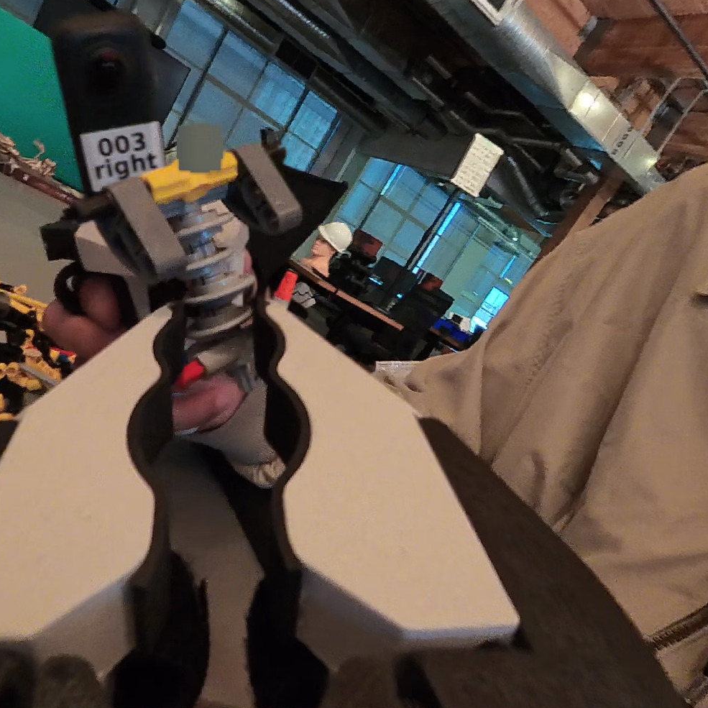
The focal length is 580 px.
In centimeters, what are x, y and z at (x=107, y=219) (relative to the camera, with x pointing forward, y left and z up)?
(11.9, 5.5, 3.0)

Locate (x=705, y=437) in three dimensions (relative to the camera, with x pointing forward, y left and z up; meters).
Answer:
(0.367, -0.182, -0.046)

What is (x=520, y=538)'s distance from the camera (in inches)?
3.20

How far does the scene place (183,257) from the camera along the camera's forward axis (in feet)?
0.386

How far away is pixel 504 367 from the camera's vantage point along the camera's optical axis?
1.550 feet

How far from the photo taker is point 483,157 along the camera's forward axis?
3952mm

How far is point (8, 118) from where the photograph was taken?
112.8cm

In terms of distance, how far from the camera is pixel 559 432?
1.373ft

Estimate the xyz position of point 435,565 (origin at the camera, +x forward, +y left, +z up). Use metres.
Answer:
(0.075, -0.009, -0.026)

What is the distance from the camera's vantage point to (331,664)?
0.250ft

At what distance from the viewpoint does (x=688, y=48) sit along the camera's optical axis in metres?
3.856

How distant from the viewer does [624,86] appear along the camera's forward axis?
4981 millimetres
